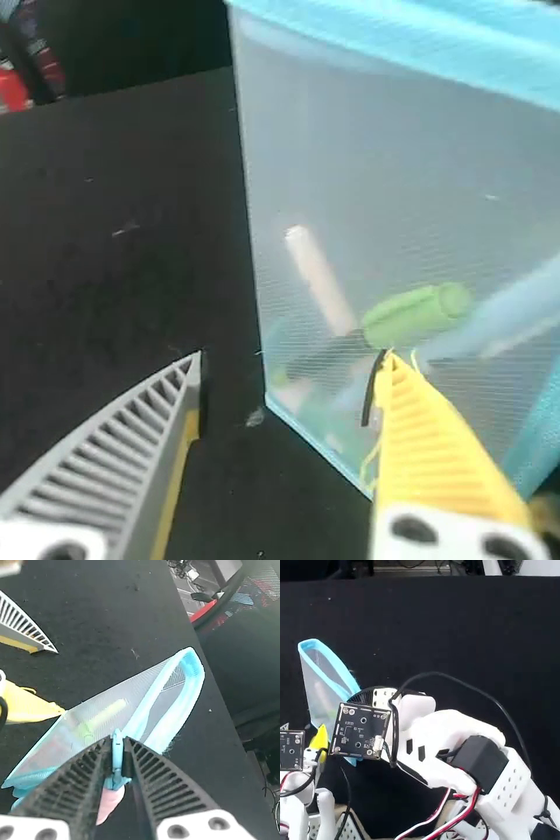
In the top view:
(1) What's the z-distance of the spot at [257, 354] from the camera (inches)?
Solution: Approximately 12.9in.
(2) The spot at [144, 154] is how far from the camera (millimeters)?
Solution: Roughly 482mm.
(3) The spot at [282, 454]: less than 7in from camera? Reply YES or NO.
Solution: NO
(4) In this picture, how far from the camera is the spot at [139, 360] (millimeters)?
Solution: Around 344mm.
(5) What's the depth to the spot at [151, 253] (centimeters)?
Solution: I'd say 40.1cm.
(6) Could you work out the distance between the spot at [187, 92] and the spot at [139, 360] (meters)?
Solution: Just about 0.306m.
